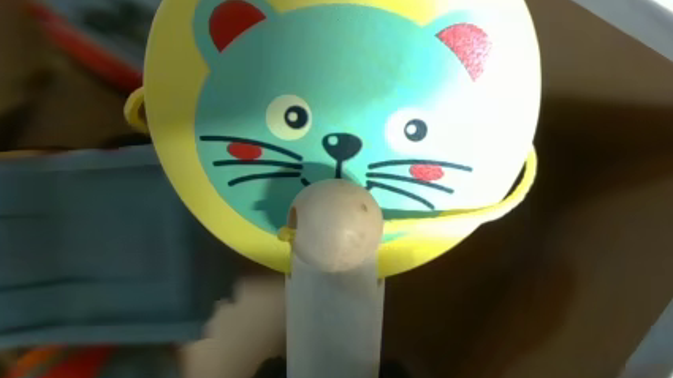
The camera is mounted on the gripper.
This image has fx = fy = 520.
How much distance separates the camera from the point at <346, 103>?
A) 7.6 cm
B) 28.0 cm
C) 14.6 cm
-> A)
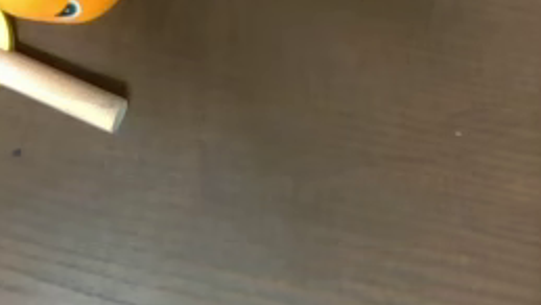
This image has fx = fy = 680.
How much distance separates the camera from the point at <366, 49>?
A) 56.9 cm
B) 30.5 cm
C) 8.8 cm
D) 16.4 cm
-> B)
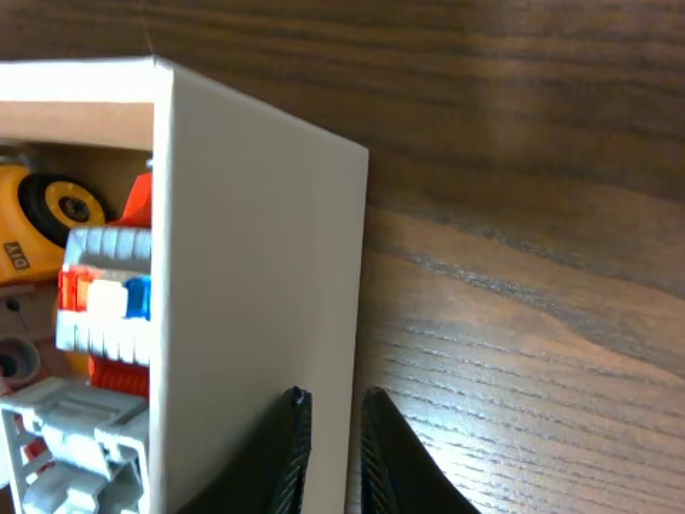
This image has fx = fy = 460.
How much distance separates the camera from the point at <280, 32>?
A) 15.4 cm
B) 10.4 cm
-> A)
